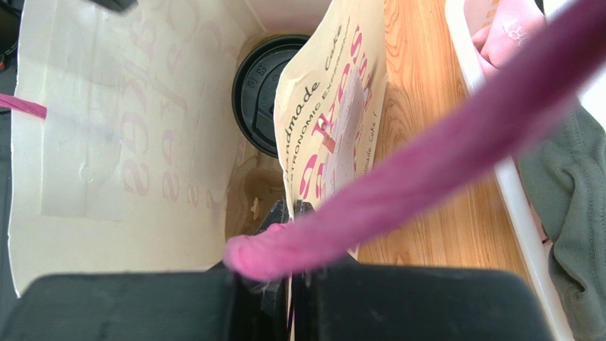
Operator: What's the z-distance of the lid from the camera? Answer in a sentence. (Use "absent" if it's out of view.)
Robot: The camera depth at the lid is 0.278 m.
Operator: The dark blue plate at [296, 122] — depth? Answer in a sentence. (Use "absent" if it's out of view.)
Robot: absent
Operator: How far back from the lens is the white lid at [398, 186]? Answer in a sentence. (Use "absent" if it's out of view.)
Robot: absent
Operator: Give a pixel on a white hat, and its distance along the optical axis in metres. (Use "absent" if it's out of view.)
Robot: absent
